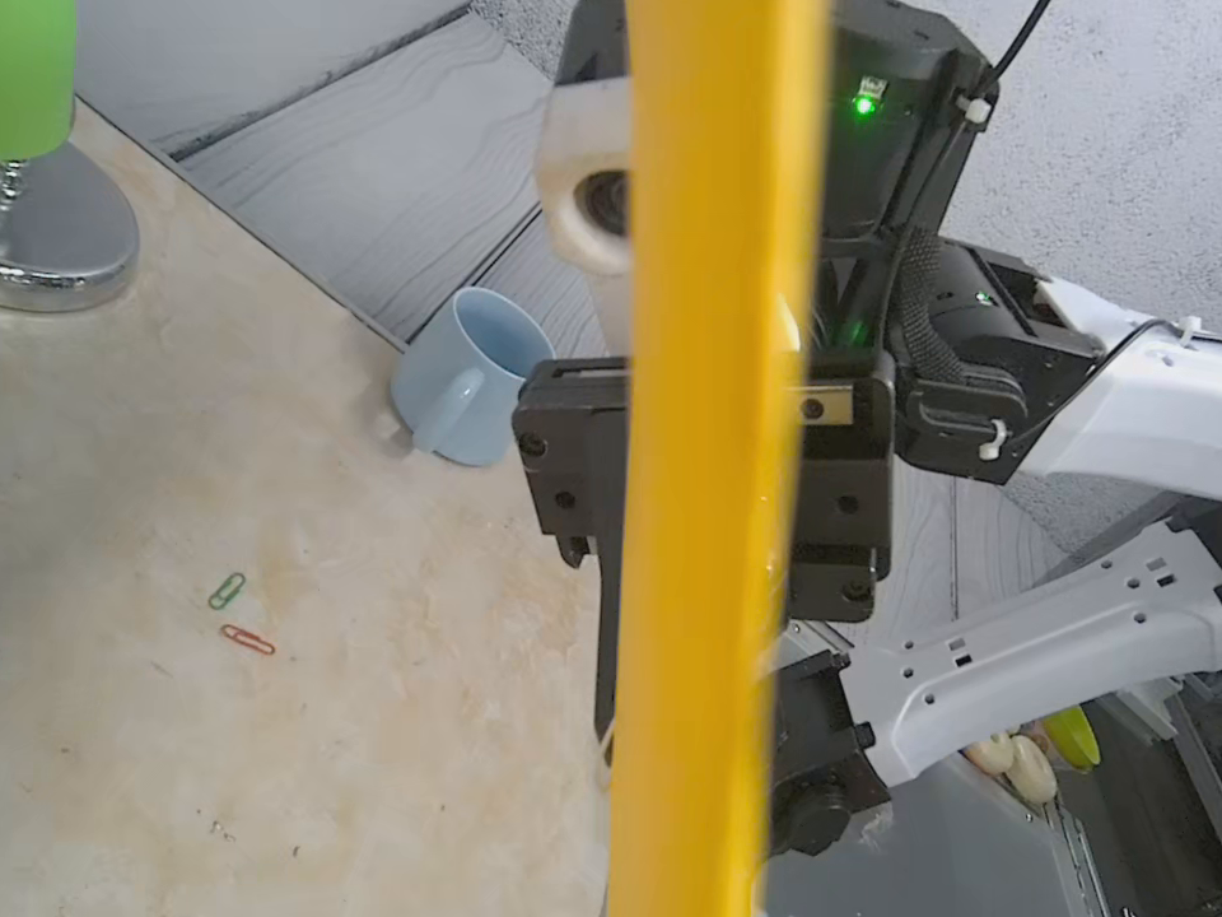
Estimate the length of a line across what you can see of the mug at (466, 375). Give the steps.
Real size ≈ 12.5 cm
Opposite edges: (431, 452), (504, 296)
Size in the image = √((504 - 431)² + (452 - 296)²) = 172 px
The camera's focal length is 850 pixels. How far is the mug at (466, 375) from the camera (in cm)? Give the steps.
Depth = focal length × real size / size in the image = 850 × 12.5 / 172 = 61.8 cm
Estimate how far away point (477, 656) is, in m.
0.540
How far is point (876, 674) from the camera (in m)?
0.467
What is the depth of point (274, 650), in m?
0.449
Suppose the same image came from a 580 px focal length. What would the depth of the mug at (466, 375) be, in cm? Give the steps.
Depth = focal length × real size / size in the image = 580 × 12.5 / 172 = 42.2 cm
